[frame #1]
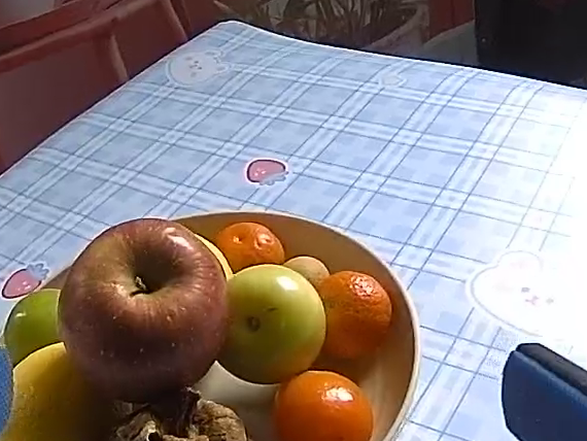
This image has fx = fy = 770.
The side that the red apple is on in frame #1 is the left.
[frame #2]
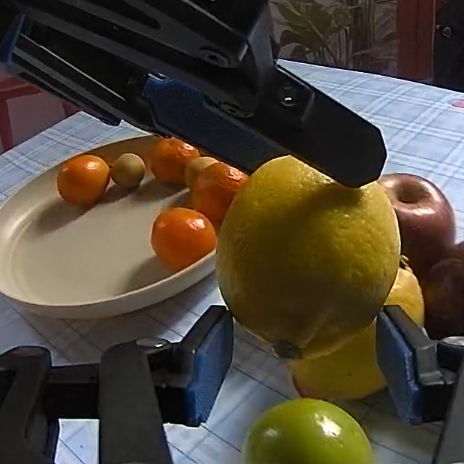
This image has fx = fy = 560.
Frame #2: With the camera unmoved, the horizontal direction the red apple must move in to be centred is left.
